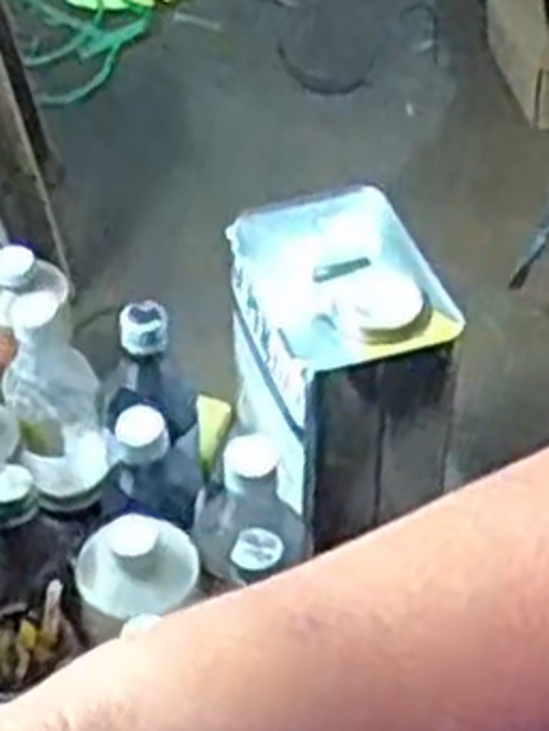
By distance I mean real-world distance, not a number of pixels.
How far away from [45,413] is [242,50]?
632mm

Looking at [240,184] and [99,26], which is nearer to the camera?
[240,184]

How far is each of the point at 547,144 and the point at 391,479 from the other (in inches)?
21.70

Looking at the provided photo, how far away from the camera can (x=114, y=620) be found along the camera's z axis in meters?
0.846

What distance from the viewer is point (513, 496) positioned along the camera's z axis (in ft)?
0.959

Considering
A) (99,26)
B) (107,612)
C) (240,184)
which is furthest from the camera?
(99,26)

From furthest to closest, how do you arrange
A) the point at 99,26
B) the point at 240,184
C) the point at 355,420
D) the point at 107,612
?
the point at 99,26, the point at 240,184, the point at 355,420, the point at 107,612

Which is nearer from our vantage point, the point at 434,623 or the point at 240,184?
the point at 434,623

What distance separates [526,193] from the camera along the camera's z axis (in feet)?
4.448

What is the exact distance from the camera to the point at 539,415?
1.096 metres

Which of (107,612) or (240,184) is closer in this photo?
(107,612)

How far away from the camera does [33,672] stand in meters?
0.827

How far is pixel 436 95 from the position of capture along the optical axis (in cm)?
141.4

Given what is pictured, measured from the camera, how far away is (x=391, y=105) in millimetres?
1404

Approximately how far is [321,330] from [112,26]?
0.732 metres

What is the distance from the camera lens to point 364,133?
1382 mm

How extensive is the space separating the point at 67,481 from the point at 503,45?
67.1cm

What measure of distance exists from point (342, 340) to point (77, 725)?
25.60 inches

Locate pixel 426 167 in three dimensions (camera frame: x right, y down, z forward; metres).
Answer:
(0.144, -0.188, 1.379)

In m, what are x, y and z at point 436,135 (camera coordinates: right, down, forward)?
(0.155, -0.221, 1.389)

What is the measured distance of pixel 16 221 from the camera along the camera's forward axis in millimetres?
1121

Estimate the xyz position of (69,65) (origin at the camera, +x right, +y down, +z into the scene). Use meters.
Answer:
(-0.207, -0.303, 1.432)

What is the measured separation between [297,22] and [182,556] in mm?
831
